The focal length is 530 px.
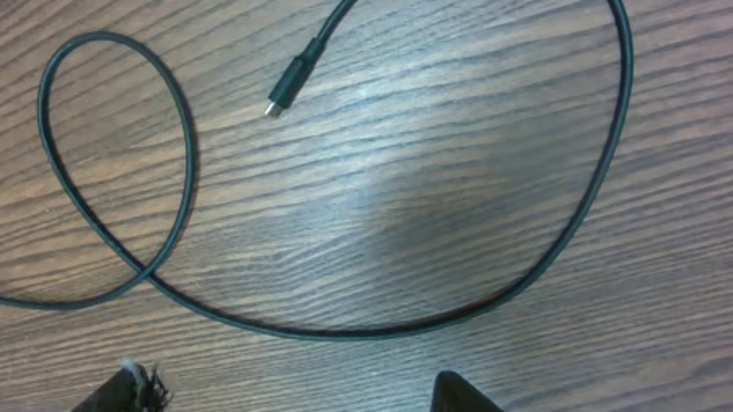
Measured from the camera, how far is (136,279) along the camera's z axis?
26.4 centimetres

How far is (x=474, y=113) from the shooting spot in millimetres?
241

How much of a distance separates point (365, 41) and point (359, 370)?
15.7 cm

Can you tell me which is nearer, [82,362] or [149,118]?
[149,118]

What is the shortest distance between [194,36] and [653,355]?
0.838 ft

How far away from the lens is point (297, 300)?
10.22 inches

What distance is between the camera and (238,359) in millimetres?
267

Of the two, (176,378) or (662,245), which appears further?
(176,378)

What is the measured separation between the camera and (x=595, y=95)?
0.24 m

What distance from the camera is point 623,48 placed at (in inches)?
9.13

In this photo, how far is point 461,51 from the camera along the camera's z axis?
0.24 meters

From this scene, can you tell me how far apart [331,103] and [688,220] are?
160mm

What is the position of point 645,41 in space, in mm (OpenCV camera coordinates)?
(114, -68, 231)

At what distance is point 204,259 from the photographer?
262 mm

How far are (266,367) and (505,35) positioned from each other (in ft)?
0.64

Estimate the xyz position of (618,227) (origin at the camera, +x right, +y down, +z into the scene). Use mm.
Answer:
(107, 9, 242)

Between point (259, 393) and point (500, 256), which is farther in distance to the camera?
point (259, 393)

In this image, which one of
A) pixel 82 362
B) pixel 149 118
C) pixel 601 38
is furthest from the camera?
pixel 82 362

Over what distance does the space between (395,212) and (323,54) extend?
3.17 inches

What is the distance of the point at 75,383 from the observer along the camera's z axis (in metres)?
0.28

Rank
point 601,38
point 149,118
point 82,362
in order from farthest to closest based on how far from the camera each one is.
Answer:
point 82,362
point 149,118
point 601,38

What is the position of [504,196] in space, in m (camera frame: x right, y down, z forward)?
(0.060, -0.004, 0.244)

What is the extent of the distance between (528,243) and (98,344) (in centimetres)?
22.8
